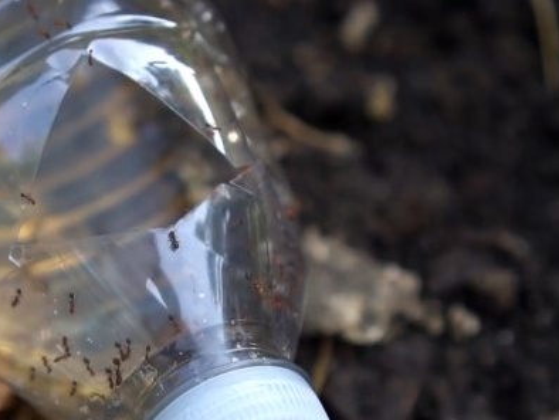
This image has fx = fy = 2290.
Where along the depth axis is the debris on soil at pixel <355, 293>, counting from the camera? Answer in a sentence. The picture puts the debris on soil at pixel <355, 293> at a depth of 47.3 cm.
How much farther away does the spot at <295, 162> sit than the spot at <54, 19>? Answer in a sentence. The depth of the spot at <295, 162> exceeds that of the spot at <54, 19> by 7.3 cm.
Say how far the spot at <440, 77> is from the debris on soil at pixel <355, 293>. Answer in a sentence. The debris on soil at pixel <355, 293> lies at a distance from the spot at <440, 77> of about 7.2 cm.
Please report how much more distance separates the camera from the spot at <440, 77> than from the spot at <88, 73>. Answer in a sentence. The depth gap between the spot at <88, 73> and the farther spot at <440, 77> is 9.3 cm.
